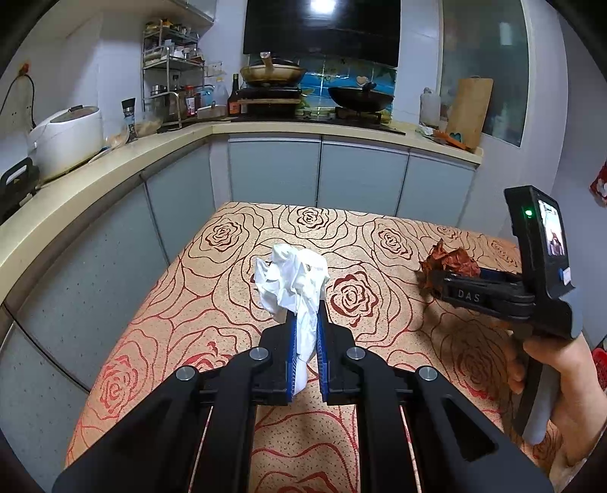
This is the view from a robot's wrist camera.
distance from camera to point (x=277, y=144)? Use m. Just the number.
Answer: 0.81
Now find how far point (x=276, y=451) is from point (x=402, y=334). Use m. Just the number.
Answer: 0.16
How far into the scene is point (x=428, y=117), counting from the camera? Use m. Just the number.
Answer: 1.10
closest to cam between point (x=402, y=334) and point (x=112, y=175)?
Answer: point (x=402, y=334)
